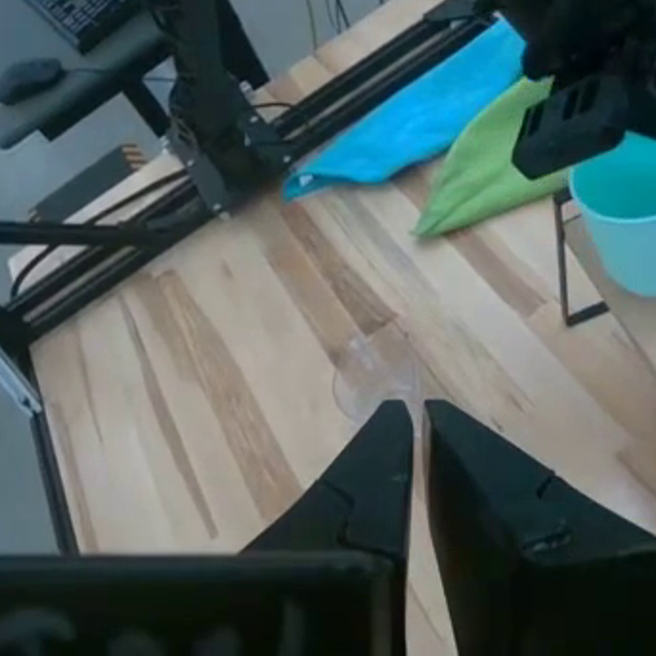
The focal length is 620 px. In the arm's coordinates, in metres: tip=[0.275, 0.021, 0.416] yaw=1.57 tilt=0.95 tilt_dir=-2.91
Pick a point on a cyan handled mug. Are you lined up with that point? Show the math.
Cyan handled mug: at (655, 228)
Going straight down, the gripper lands at: (547, 633)
Offset right in the image ≈ 0.098 m
Offset up in the image ≈ 0.181 m
Image right, in the arm's axes = (cos(yaw), sin(yaw)) = (cos(1.57), sin(1.57)) = (0.001, 1.000)
Image up, in the arm's axes = (-sin(yaw), cos(yaw)) = (-1.000, 0.001)
Move = offset right × image right + offset up × image up = 0.098 × (0.001, 1.000) + 0.181 × (-1.000, 0.001) = (-0.181, 0.098) m
Target = tip + move = (0.275, 0.021) + (-0.181, 0.098) = (0.094, 0.119) m
Distance to move = √((-0.181)² + 0.098²) = 0.206 m
Lined up (within 0.02 m)? 0.206 ≥ 0.02, so no
